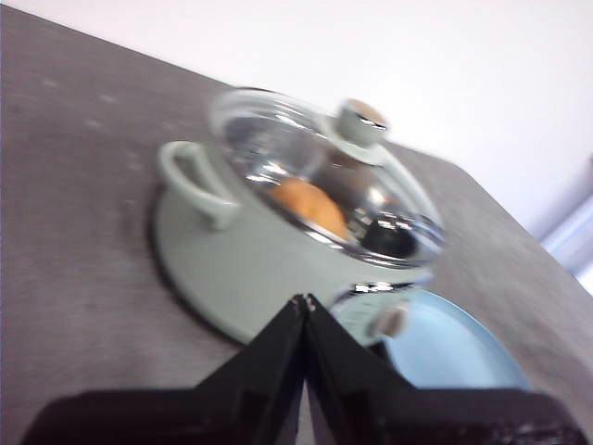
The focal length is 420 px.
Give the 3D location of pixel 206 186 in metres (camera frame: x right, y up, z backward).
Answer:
(-0.069, 0.026, -0.300)

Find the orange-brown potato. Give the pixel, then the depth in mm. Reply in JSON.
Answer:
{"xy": [310, 205], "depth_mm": 372}

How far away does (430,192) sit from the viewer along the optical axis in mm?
885

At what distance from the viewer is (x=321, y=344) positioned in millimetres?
96

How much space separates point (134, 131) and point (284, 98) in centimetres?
21.0

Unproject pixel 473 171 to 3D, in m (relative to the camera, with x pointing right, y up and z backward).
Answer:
(0.494, 0.149, -1.231)

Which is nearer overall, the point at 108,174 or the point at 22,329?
the point at 22,329

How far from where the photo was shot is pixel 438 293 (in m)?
0.581

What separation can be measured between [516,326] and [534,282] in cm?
20.7

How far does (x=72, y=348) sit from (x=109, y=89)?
1.340ft

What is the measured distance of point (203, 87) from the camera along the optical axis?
738 millimetres

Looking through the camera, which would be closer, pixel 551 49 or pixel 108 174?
pixel 108 174

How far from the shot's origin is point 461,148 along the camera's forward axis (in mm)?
1157

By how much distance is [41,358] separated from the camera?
0.272 meters

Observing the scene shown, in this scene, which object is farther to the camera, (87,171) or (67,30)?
(67,30)

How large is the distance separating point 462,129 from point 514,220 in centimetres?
26.9

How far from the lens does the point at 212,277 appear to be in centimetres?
31.7

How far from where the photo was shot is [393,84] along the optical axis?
0.951 metres
